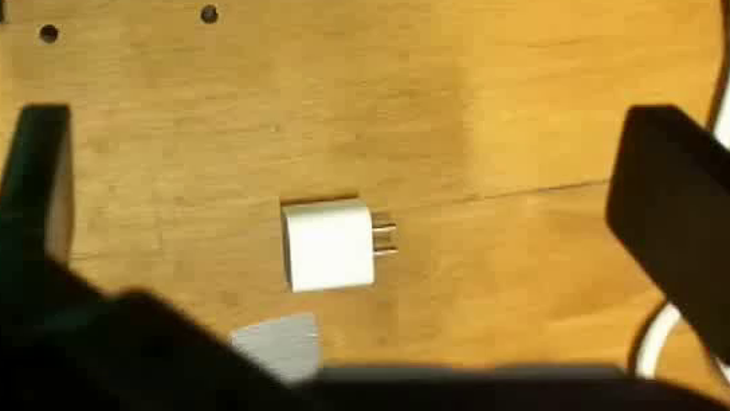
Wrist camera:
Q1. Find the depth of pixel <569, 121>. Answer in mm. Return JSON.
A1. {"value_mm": 549}

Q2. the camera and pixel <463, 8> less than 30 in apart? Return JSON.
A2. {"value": true}

